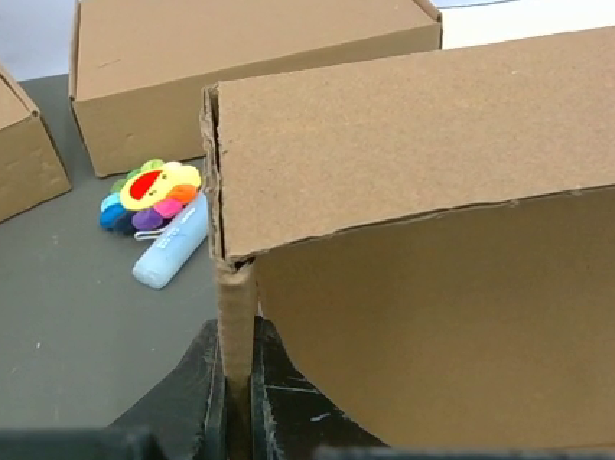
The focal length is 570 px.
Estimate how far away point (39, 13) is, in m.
0.54
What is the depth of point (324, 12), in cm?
41.4
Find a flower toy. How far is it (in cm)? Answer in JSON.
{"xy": [145, 201], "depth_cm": 36.1}
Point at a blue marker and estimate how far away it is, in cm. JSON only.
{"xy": [176, 244], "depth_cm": 33.5}
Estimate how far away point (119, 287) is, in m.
0.34
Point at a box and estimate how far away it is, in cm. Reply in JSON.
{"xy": [150, 43], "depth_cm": 41.7}
